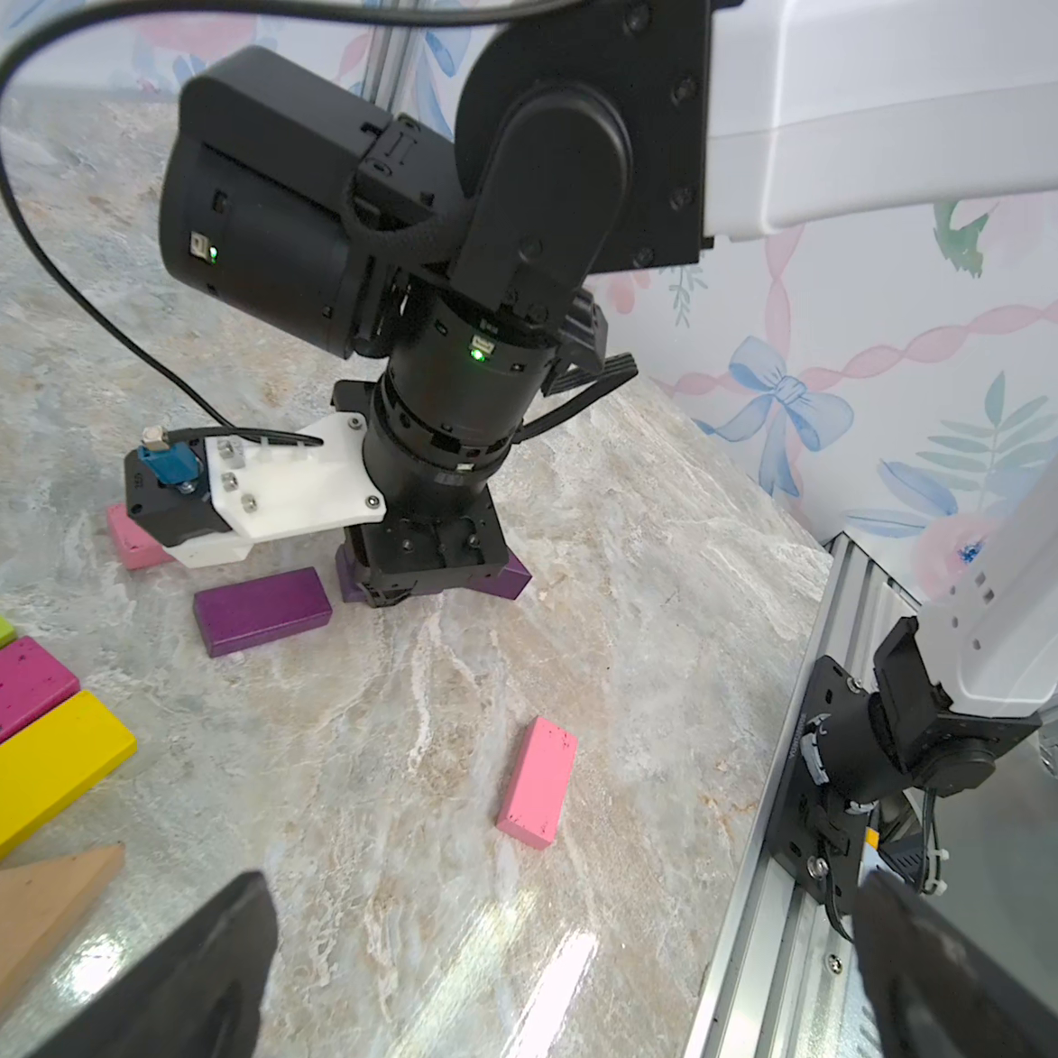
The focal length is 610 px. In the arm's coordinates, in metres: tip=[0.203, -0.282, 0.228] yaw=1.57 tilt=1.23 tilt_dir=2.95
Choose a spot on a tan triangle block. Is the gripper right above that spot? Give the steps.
Tan triangle block: at (31, 904)
Spot straight below the gripper: (314, 1025)
Error right in the image ≈ -0.104 m
Error up in the image ≈ 0.025 m
Image right, in the arm's axes = (cos(yaw), sin(yaw)) = (cos(1.57), sin(1.57)) = (0.001, 1.000)
Image up, in the arm's axes = (-sin(yaw), cos(yaw)) = (-1.000, 0.001)
Move = error right × image right + error up × image up = -0.104 × (0.001, 1.000) + 0.025 × (-1.000, 0.001) = (-0.025, -0.104) m
Goal = tip + move = (0.203, -0.282) + (-0.025, -0.104) = (0.178, -0.386) m
Length of the move = √((-0.025)² + (-0.104)²) = 0.107 m
Lined up (within 0.02 m)? 0.107 ≥ 0.02, so no
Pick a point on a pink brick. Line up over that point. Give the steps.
Pink brick: at (529, 817)
Spot straight below the gripper: (314, 1025)
Error right in the image ≈ 0.085 m
Error up in the image ≈ 0.084 m
Image right, in the arm's axes = (cos(yaw), sin(yaw)) = (cos(1.57), sin(1.57)) = (0.001, 1.000)
Image up, in the arm's axes = (-sin(yaw), cos(yaw)) = (-1.000, 0.001)
Move = error right × image right + error up × image up = 0.085 × (0.001, 1.000) + 0.084 × (-1.000, 0.001) = (-0.084, 0.085) m
Goal = tip + move = (0.203, -0.282) + (-0.084, 0.085) = (0.119, -0.197) m
Length of the move = √((-0.084)² + 0.085²) = 0.120 m
Lined up to begin with (within 0.02 m)? 0.120 ≥ 0.02, so no
